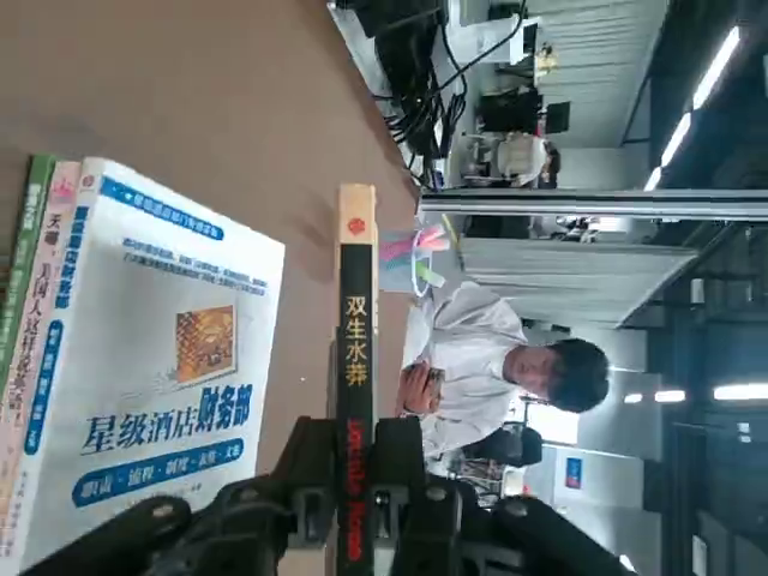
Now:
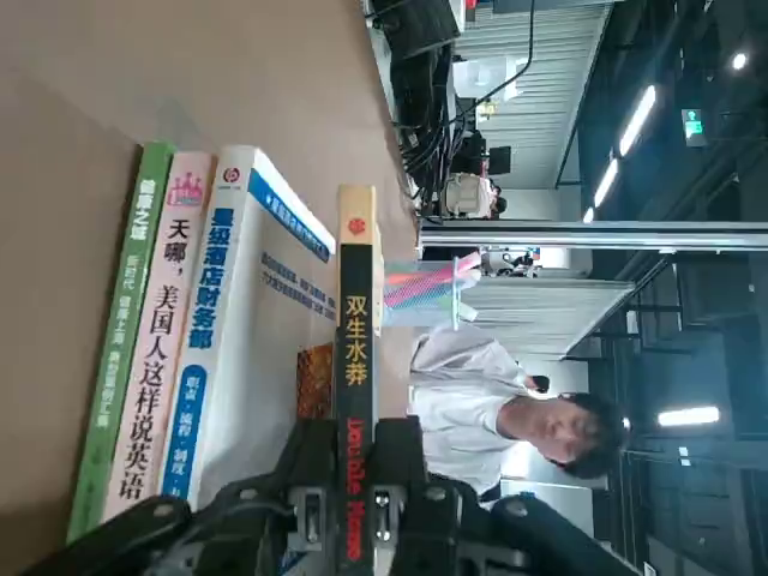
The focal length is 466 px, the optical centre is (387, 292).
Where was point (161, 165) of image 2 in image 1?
[45, 171]
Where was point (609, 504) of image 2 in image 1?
[661, 476]
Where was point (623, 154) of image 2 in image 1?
[696, 108]
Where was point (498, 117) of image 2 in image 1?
[559, 70]
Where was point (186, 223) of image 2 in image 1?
[59, 217]
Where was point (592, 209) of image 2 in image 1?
[659, 170]
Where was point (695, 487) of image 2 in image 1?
[754, 465]
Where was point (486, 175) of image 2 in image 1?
[543, 134]
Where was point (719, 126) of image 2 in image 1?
out of view
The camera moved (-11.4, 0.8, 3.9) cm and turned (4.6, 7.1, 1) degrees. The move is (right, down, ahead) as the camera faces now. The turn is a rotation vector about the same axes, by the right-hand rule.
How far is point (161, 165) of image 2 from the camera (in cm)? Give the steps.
Same point in image 1: (45, 171)
Lens distortion: small
With the camera's turn undone = (45, 171) rotated by (-4.6, -7.1, -1) degrees = (-48, 206)
Disparity in x = -48 - 161 = -209 px
Pixels from centre = -48 - 387 = -435 px
Depth = (focal length * move right - pixels from centre * move ahead) / disparity = (466 * (-11.4) - (-435) * 3.9) / (-209) = (-5312.4 - (-1696.5)) / (-209) = -3615.9 / (-209) = 17.3 cm
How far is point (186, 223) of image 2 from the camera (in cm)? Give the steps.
Same point in image 1: (59, 217)
Lens distortion: small
With the camera's turn undone = (59, 217) rotated by (-4.6, -7.1, -1) degrees = (-33, 256)
Disparity in x = -33 - 186 = -219 px
Pixels from centre = -33 - 387 = -420 px
Depth = (focal length * move right - pixels from centre * move ahead) / disparity = (466 * (-11.4) - (-420) * 3.9) / (-219) = (-5312.4 - (-1638)) / (-219) = -3674.4 / (-219) = 16.8 cm
